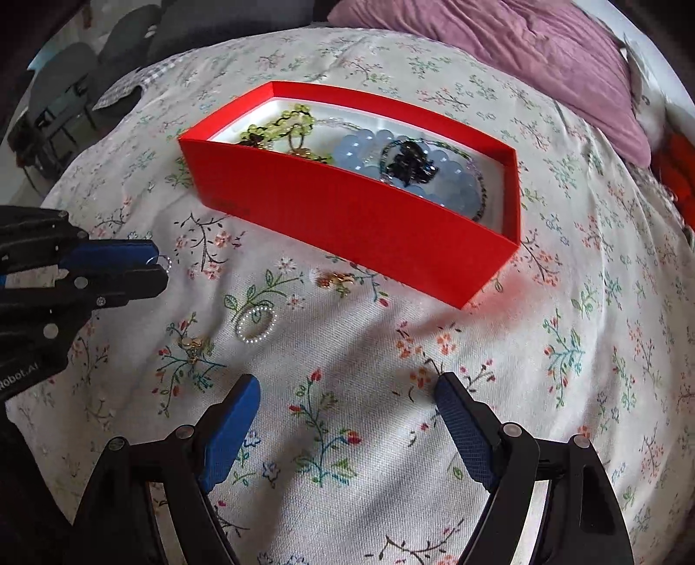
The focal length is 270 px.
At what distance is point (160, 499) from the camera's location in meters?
0.082

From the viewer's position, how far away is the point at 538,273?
0.146m

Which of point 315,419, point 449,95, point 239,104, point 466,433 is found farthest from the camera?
point 449,95

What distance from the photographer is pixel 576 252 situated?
0.155 meters

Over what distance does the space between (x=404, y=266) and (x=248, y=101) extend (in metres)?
0.155

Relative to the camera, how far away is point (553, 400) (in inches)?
4.39

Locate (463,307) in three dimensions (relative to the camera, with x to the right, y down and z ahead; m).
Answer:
(0.061, 0.001, 0.134)

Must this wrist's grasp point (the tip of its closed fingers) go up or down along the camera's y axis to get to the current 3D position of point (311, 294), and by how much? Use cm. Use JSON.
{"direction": "up", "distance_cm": 4.2}

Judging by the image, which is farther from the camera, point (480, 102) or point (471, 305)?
point (480, 102)

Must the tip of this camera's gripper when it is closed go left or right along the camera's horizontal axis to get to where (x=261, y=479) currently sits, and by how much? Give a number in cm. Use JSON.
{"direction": "left", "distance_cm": 4.0}

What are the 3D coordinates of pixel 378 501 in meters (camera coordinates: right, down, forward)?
(0.013, 0.083, 0.092)

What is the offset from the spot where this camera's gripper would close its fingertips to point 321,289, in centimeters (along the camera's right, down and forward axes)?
(-1.5, -4.5, 0.5)

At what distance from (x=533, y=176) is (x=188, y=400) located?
1.020ft

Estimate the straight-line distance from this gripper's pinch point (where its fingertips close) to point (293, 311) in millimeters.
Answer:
44

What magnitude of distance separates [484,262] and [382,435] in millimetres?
85

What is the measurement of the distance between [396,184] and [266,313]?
0.289 feet

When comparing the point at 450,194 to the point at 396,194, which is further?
the point at 450,194

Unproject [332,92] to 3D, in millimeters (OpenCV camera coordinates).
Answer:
(-11, -144, 139)

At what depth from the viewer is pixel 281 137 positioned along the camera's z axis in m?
0.132

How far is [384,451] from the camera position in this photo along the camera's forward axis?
0.103 m

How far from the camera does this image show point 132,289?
95 millimetres

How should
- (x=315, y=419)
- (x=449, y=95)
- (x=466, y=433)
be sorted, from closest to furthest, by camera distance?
(x=466, y=433) < (x=315, y=419) < (x=449, y=95)

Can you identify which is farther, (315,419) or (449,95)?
(449,95)

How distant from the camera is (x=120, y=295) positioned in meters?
0.087

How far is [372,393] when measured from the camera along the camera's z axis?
11.4 centimetres

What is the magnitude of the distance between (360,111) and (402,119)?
0.029m

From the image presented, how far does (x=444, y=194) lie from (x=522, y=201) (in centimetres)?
11.4
